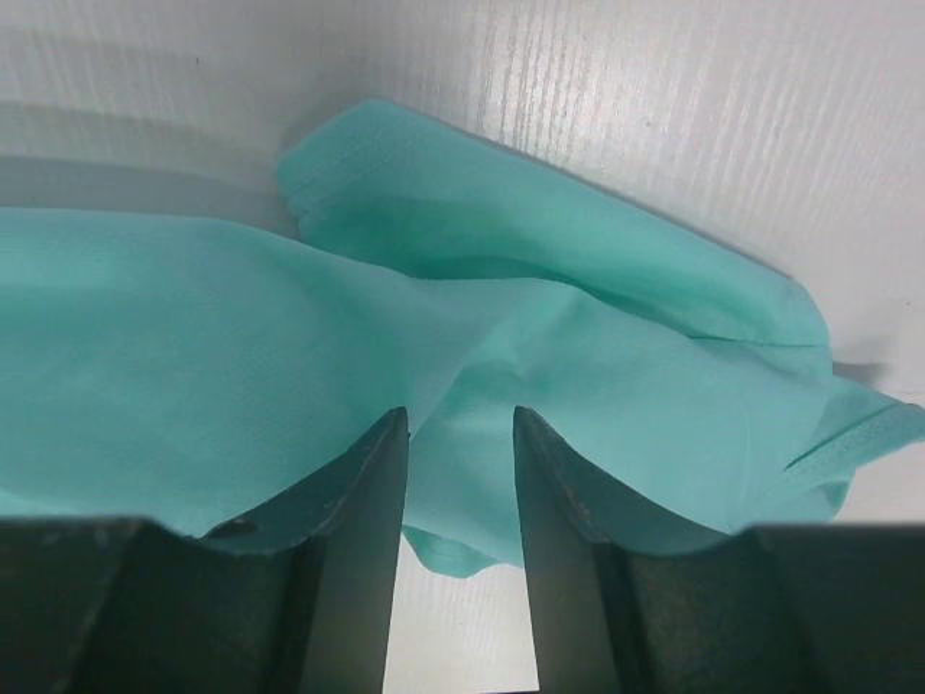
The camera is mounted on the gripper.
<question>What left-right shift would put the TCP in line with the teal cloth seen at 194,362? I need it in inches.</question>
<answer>left by 2.8 inches</answer>
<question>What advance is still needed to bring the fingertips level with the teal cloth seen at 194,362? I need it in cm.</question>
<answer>1.2 centimetres</answer>
